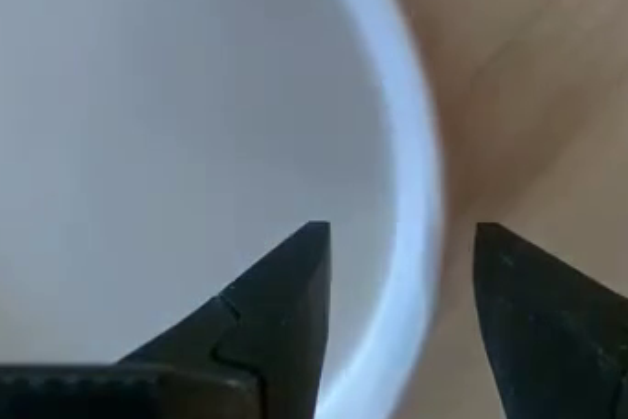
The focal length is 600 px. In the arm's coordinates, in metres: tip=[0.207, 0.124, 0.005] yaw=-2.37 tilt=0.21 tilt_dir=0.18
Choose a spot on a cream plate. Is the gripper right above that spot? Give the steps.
Cream plate: pixel (41, 87)
Spot straight below the gripper: (415, 233)
Gap right in the picture ≈ -0.083 m
Gap up in the picture ≈ 0.028 m
Picture right, in the arm's axes = (cos(yaw), sin(yaw)) = (cos(-2.37), sin(-2.37)) = (-0.717, -0.697)
Picture up, in the arm's axes = (-sin(yaw), cos(yaw)) = (0.697, -0.717)
Move = gap right · picture right + gap up · picture up = -0.083 · (-0.717, -0.697) + 0.028 · (0.697, -0.717) = (0.079, 0.038) m
Target = tip + move = (0.207, 0.124) + (0.079, 0.038) = (0.286, 0.162) m
Length of the move = √(0.079² + 0.038²) = 0.088 m
Lined up (within 0.02 m)? 0.088 ≥ 0.02, so no
